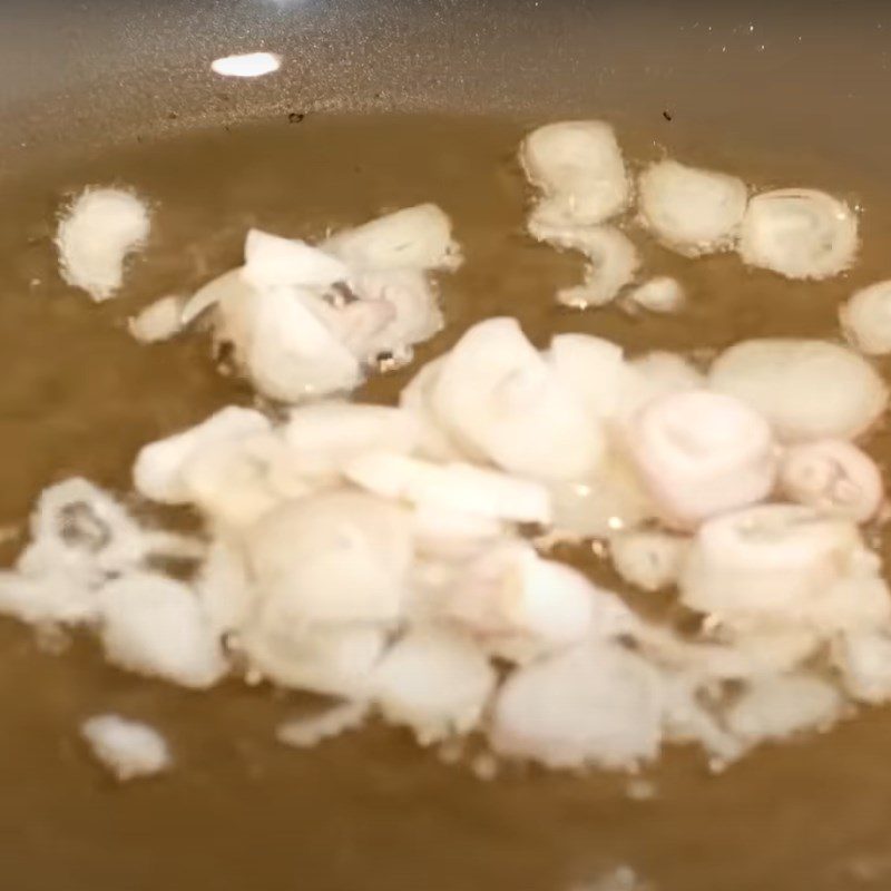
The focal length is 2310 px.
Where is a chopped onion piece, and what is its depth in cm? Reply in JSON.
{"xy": [451, 488], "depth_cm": 28.9}
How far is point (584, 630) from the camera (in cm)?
28.3
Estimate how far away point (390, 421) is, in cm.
29.9
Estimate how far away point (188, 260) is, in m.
0.33
